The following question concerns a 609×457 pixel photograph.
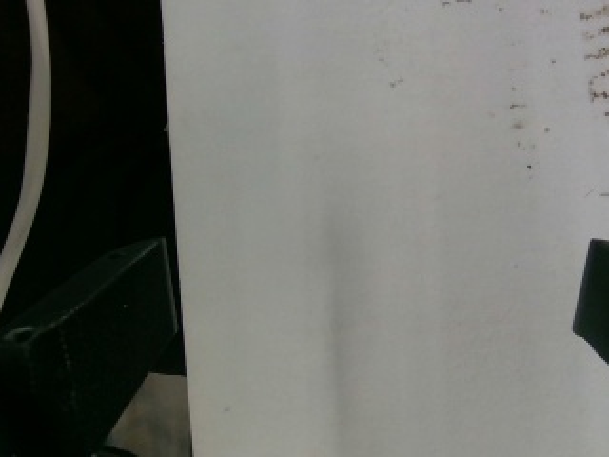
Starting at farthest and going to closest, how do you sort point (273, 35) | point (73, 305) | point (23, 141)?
point (23, 141)
point (273, 35)
point (73, 305)

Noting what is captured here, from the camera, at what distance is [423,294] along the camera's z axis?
209 mm

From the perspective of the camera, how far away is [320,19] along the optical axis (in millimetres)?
220

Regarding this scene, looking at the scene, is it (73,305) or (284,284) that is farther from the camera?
(284,284)

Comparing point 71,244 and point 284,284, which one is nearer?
point 284,284

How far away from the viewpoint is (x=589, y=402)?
7.80 inches

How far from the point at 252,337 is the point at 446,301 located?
4.00 inches

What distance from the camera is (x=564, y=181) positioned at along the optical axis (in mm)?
204

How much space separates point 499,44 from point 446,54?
0.094ft

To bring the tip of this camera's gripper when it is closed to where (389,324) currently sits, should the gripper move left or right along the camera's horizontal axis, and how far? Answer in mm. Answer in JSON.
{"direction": "right", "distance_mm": 27}

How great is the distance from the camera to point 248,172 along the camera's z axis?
220 mm

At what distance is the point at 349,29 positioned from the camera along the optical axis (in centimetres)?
21.8

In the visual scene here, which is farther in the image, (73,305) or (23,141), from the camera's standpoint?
(23,141)

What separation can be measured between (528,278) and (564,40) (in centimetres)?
12.7

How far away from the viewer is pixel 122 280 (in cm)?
7.8

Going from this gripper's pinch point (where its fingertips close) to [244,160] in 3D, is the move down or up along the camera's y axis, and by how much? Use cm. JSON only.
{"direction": "up", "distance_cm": 4.2}

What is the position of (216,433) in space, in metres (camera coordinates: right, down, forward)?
(-0.045, 0.105, 0.216)

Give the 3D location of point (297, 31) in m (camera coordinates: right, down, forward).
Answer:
(-0.003, -0.105, 0.221)

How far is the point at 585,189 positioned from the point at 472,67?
8.6cm

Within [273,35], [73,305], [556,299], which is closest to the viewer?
[73,305]

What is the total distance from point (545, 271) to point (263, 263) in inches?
5.71

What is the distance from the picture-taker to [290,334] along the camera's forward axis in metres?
0.214

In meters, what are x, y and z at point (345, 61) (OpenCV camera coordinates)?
(0.022, -0.088, 0.218)

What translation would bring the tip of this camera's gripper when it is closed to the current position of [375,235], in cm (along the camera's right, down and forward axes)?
(2.0, -0.3, 10.1)

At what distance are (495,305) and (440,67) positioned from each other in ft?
0.418

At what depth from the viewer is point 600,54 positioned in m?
0.205

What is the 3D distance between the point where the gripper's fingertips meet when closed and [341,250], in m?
0.102
